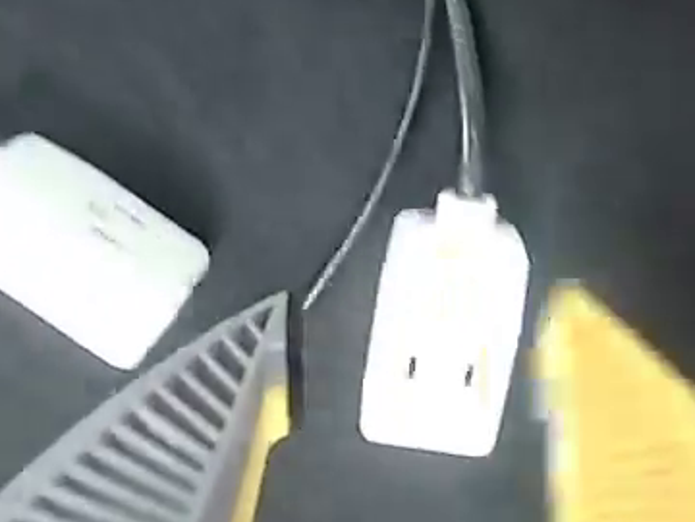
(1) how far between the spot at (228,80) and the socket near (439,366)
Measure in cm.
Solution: 7.3cm
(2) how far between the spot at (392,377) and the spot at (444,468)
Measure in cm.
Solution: 4.4cm
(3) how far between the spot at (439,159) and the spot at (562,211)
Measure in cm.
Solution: 2.9cm
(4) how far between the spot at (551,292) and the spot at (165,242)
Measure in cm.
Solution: 8.4cm
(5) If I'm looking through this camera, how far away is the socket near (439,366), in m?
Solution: It's about 0.181m away.
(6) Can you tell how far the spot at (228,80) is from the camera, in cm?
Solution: 17.9cm or so.
